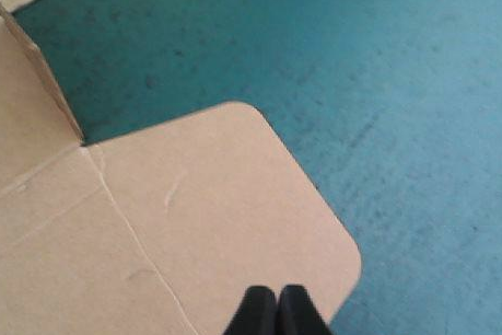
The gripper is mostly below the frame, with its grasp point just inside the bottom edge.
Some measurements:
Depth-wise, along the approach, the box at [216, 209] lies in front of the fingers by 181mm.
To center on the box, the arm must translate left.
